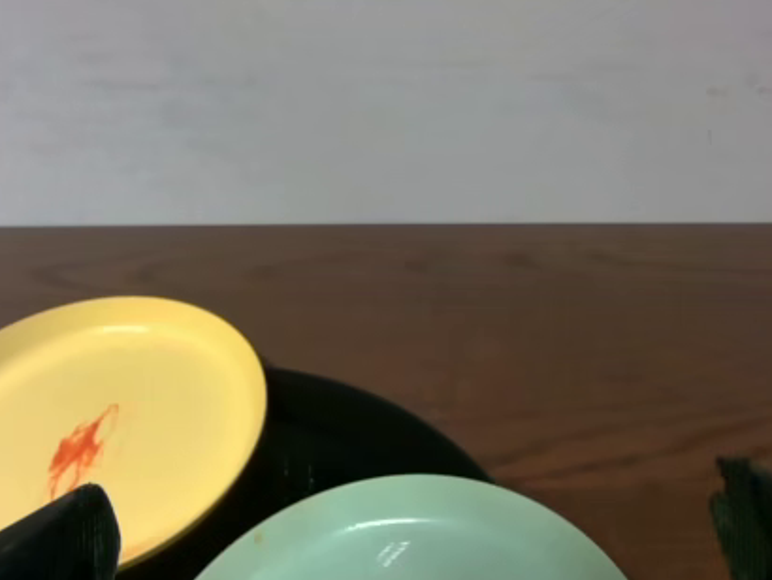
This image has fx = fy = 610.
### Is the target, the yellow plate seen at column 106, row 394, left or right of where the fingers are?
left

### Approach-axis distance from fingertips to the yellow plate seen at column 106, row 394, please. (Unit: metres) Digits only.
0.218

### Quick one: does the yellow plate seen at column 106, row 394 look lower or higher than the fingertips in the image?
higher

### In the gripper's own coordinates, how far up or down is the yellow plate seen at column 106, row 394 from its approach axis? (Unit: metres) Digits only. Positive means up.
-0.120

